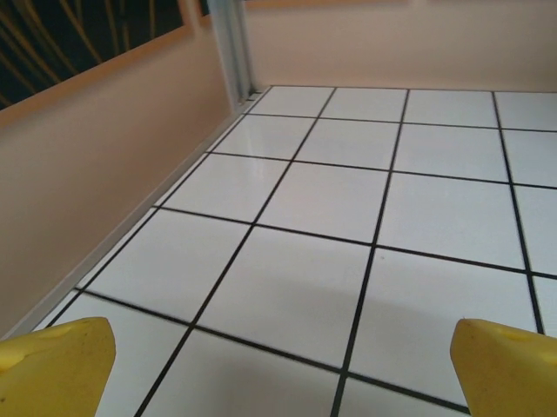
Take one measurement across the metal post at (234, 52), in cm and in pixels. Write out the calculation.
True size ≈ 4.7 cm
Edge pixels: (219, 55), (248, 50)
Size in pixels = √((248 - 219)² + (55 - 50)²) = 29 px
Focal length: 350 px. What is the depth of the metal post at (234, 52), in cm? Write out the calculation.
Depth = focal length · true size / size in pixels = 350 · 4.7 / 29 = 56.7 cm
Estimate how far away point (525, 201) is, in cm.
27.3
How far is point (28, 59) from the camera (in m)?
0.280
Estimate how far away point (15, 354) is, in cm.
7.1
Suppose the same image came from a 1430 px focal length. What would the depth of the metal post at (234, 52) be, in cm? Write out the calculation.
Depth = focal length · true size / size in pixels = 1430 · 4.7 / 29 = 231.8 cm
